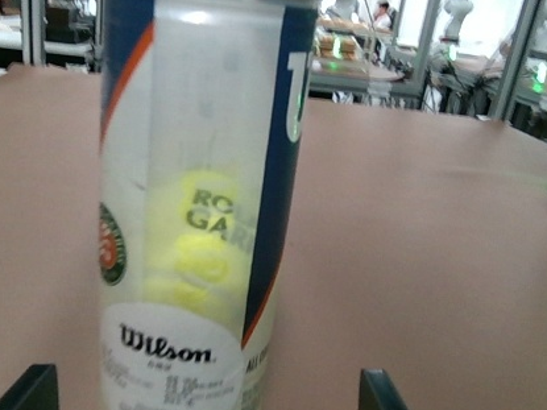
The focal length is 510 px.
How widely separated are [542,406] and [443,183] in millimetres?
454

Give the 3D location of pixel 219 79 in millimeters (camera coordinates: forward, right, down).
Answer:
(152, -16, -37)

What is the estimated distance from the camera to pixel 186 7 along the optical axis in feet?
0.474

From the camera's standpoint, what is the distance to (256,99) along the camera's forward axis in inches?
6.22

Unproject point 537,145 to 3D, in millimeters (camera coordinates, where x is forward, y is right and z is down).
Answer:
(1091, 546, -123)

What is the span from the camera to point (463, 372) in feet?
1.110

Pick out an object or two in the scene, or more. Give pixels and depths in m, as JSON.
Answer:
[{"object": "can", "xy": [198, 81], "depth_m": 0.152}, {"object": "ball", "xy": [201, 236], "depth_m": 0.169}]

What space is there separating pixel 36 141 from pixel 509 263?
589mm

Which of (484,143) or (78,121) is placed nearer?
(78,121)

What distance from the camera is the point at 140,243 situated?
0.561 ft

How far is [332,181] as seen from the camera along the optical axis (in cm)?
68.3

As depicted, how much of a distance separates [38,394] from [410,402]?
0.231 meters

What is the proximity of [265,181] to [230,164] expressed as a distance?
1.4 centimetres

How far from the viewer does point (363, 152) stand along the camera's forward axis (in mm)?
850

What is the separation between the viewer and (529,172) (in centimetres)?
87.0

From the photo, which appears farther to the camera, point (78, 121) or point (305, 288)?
point (78, 121)

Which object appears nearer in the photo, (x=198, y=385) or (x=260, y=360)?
(x=198, y=385)

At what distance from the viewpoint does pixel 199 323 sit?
179 millimetres
